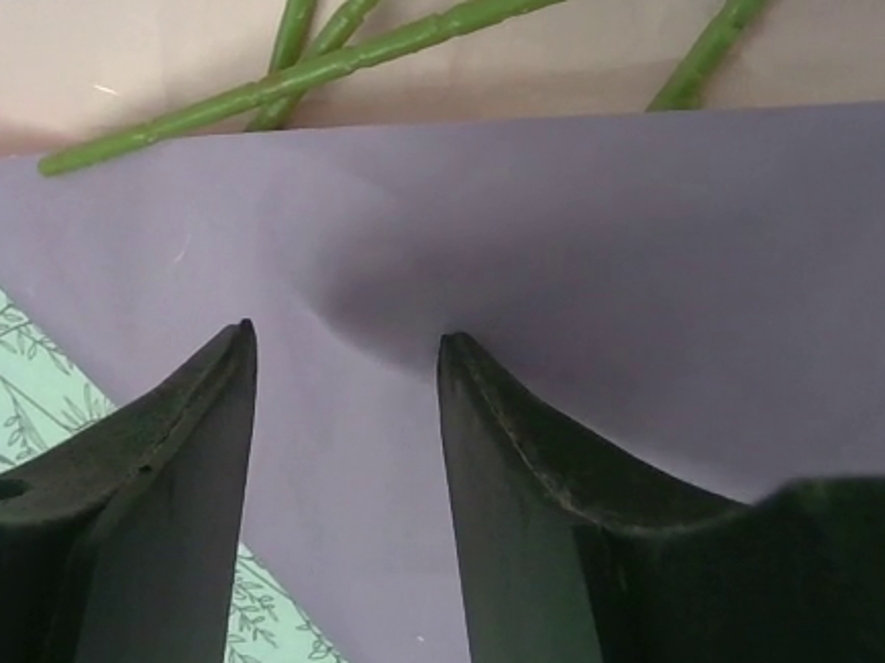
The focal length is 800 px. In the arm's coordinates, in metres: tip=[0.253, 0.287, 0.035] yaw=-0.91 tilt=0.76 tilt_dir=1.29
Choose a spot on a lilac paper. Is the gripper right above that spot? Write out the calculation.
Lilac paper: at (755, 294)
Where the gripper would land: (391, 317)
Error right in the image ≈ 0.066 m
Error up in the image ≈ 0.016 m
Image right, in the arm's axes = (cos(yaw), sin(yaw)) = (cos(-0.91), sin(-0.91)) = (0.614, -0.790)
Image up, in the arm's axes = (-sin(yaw), cos(yaw)) = (0.790, 0.614)
Move = error right × image right + error up × image up = 0.066 × (0.614, -0.790) + 0.016 × (0.790, 0.614) = (0.053, -0.042) m
Target = tip + move = (0.253, 0.287) + (0.053, -0.042) = (0.306, 0.245) m
Distance to move = √(0.053² + (-0.042)²) = 0.068 m
Lined up (within 0.02 m)? 0.068 ≥ 0.02, so no
